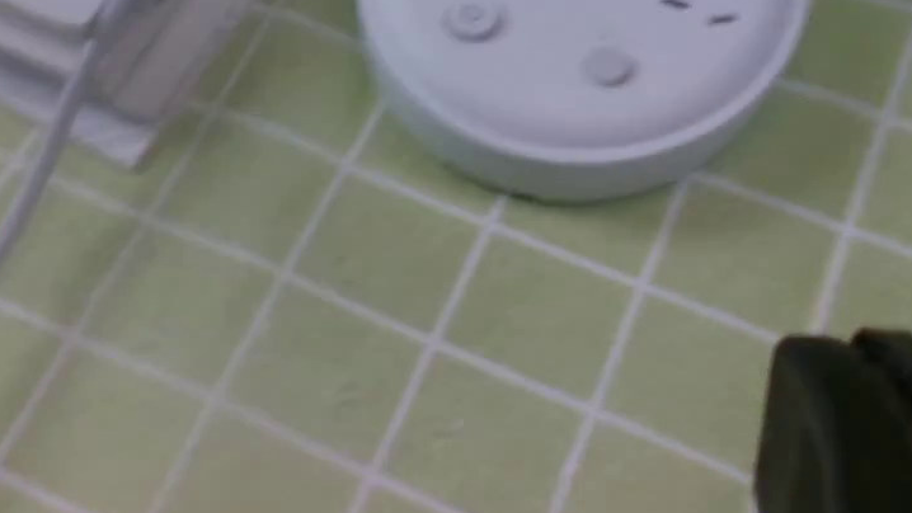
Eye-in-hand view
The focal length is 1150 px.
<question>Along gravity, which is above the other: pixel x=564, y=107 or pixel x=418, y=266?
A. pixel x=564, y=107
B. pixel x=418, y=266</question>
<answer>A</answer>
